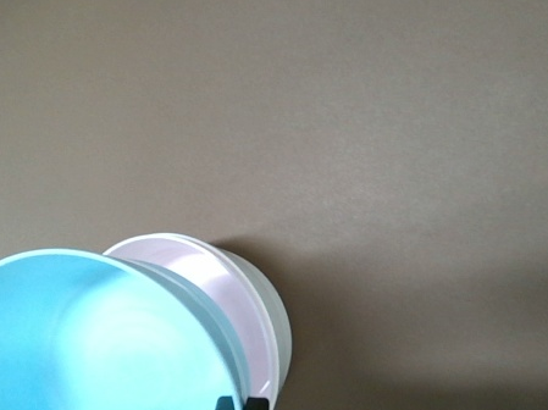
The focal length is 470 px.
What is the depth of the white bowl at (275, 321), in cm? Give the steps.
Real size ≈ 10.3 cm
Opposite edges: (155, 234), (289, 366)
Size in the image = sqrt((289 - 155)^2 + (366 - 234)^2) = 188 px
Distance from the camera = focal length * real size / size in the image = 470 * 10.3 / 188 = 25.8 cm
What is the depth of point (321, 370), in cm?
25.4
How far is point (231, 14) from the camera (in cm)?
26.3
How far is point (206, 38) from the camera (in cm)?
27.0
